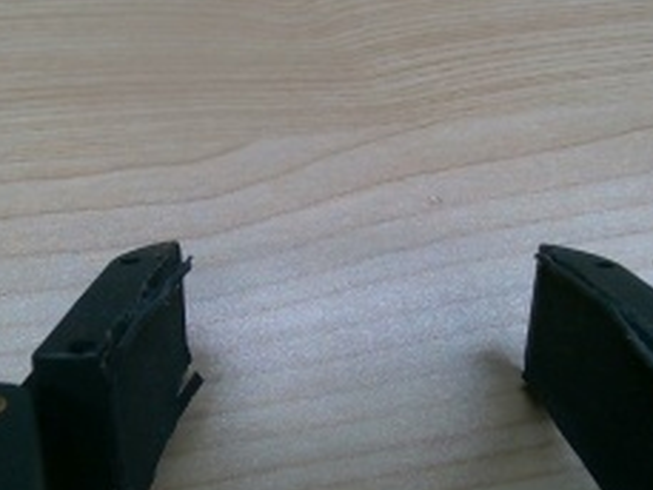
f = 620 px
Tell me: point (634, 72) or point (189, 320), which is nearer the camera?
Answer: point (189, 320)
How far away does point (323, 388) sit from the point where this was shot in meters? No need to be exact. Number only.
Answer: 0.11
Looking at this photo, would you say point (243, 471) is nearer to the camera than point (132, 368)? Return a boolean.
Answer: False
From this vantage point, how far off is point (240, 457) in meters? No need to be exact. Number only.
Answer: 0.10
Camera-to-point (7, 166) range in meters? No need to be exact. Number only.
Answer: 0.13
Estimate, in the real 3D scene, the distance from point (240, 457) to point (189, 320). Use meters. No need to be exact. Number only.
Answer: 0.03
